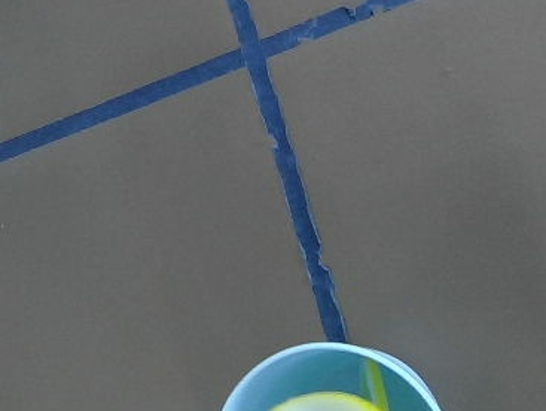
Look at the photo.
**Let me know the depth of the spot at (537, 32). Answer in inches.**
11.3

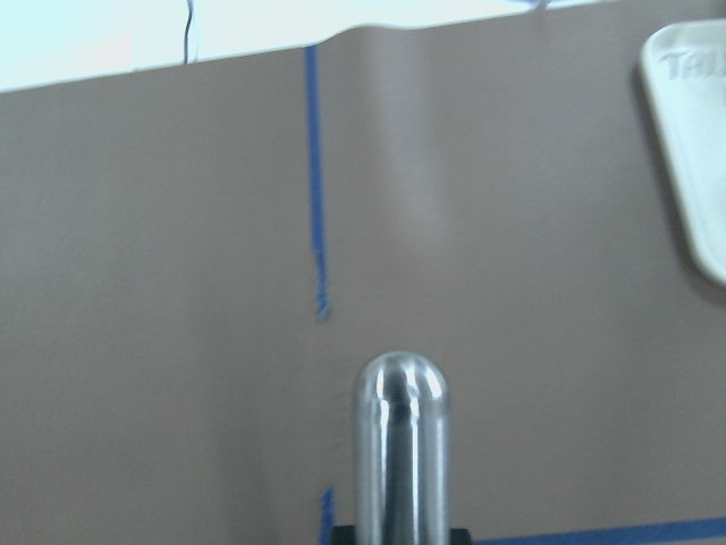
**Let me know the depth of the spot at (65, 142). Answer in inches.**
18.0

